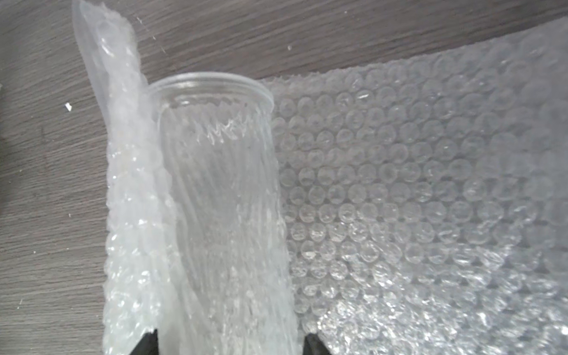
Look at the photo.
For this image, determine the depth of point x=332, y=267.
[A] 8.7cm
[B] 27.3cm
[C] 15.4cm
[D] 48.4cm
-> C
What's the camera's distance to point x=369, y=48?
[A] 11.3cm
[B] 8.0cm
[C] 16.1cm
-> C
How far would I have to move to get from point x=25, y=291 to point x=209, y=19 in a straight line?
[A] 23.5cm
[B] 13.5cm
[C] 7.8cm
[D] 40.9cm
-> A
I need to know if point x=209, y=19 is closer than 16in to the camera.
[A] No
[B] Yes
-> B
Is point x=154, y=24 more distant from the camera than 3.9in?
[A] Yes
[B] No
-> A
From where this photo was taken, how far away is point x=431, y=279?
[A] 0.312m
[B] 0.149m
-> B
